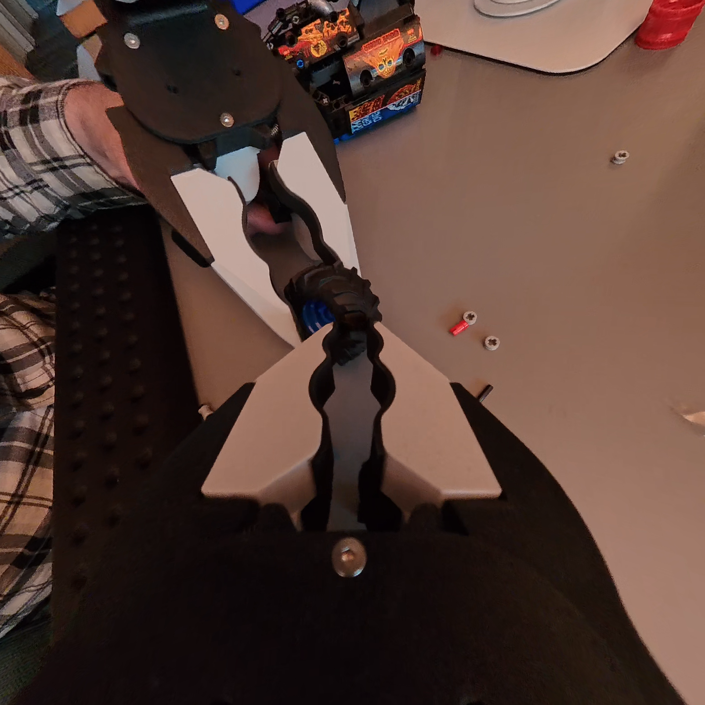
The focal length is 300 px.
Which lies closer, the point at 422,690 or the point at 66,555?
the point at 422,690

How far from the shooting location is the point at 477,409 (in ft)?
0.277

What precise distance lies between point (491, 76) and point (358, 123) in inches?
4.67

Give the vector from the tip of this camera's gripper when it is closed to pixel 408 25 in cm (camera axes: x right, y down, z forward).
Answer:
(3.8, -20.8, 4.9)

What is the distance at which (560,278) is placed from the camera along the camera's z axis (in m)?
0.172

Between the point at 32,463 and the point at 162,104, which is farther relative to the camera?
the point at 32,463

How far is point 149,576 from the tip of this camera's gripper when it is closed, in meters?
0.120

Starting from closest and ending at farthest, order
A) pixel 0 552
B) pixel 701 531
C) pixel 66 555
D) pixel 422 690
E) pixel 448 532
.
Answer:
pixel 422 690
pixel 448 532
pixel 701 531
pixel 66 555
pixel 0 552

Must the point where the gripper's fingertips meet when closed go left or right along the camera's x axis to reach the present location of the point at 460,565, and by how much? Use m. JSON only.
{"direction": "right", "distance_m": 0.017}

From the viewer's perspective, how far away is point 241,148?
0.158m

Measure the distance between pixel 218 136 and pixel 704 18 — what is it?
0.355 m

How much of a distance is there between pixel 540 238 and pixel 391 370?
0.508ft

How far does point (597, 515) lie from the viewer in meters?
0.130

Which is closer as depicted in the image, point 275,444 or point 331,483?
point 275,444

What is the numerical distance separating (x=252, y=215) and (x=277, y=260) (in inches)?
1.47

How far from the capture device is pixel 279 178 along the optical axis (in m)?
0.153

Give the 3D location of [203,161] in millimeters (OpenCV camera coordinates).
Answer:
(-74, -94, 146)

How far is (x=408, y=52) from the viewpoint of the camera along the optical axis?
208 mm

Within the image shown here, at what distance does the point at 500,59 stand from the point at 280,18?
180mm

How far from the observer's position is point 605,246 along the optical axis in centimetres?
17.2

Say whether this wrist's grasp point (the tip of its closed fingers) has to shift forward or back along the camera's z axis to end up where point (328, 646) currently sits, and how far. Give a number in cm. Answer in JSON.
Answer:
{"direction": "back", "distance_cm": 11.2}

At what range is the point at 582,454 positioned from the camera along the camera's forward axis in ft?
0.457

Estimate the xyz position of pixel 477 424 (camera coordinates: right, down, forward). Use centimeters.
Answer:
(3.4, 1.9, 8.0)

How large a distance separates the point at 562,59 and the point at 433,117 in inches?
4.03

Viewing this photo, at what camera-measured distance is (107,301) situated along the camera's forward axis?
0.763ft

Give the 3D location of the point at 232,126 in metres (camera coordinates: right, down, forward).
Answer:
(-0.057, -0.107, 0.140)

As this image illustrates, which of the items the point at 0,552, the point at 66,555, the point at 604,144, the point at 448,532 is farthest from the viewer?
the point at 0,552
